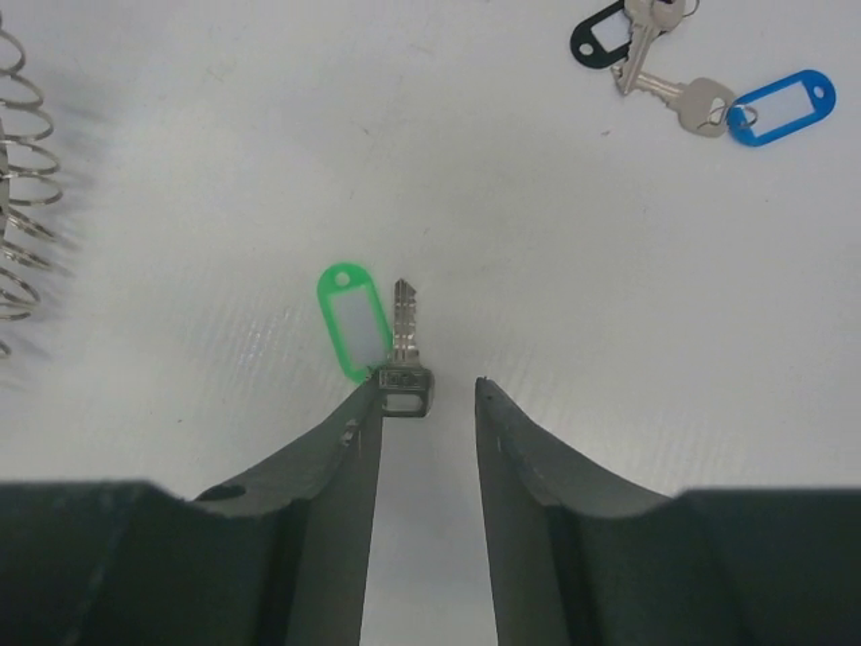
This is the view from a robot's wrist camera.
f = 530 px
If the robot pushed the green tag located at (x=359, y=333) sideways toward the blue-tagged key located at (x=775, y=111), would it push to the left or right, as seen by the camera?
right
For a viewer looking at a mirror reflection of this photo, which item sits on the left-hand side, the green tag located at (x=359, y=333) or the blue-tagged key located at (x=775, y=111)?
the blue-tagged key
